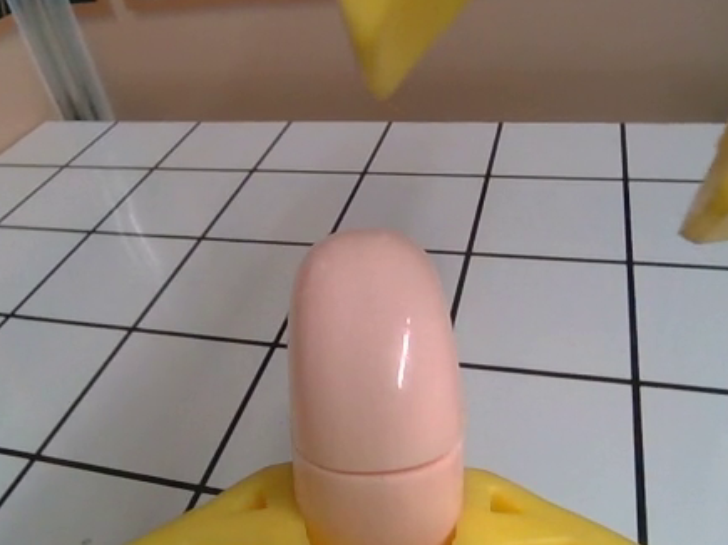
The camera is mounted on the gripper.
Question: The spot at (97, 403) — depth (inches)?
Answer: 14.8

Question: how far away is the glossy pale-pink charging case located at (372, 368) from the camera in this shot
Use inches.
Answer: 2.8

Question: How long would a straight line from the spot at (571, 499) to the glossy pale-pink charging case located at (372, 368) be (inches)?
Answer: 10.0

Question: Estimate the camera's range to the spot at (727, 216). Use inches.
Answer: 3.0

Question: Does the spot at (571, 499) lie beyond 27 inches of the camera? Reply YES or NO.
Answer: NO

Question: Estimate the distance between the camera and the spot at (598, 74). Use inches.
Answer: 23.4

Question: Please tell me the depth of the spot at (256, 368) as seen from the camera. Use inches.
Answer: 15.0

